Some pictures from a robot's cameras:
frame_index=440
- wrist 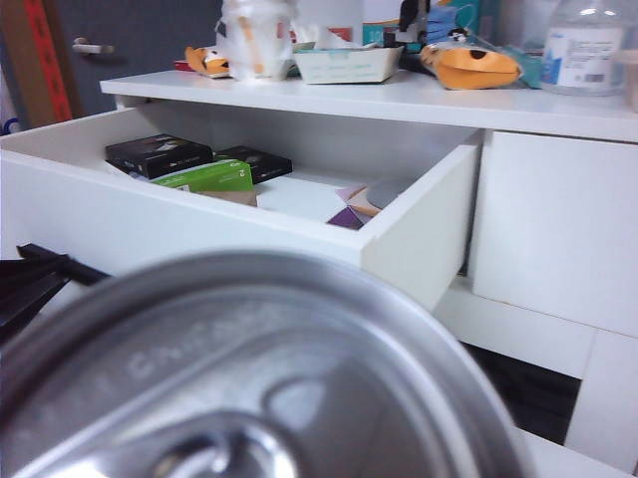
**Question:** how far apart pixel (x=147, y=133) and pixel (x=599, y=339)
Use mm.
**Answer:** 670

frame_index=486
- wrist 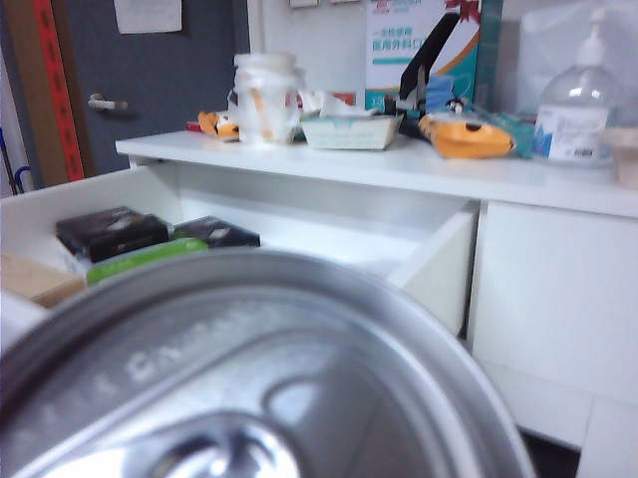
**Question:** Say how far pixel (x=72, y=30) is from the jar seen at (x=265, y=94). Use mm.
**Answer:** 1126

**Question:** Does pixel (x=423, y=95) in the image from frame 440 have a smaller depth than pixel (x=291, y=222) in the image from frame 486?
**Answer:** yes

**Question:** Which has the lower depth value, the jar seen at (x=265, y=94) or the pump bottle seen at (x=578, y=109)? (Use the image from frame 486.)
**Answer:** pump bottle

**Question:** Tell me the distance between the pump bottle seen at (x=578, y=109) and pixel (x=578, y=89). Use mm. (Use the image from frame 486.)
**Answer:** 24

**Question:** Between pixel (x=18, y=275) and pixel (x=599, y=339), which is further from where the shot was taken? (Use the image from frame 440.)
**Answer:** pixel (x=599, y=339)

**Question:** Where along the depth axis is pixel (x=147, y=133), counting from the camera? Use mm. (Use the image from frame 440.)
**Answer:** 717

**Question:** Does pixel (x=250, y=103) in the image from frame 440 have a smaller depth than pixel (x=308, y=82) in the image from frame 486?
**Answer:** yes

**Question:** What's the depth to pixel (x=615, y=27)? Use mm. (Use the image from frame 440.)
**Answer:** 437

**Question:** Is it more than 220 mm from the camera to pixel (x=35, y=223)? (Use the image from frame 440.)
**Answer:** yes

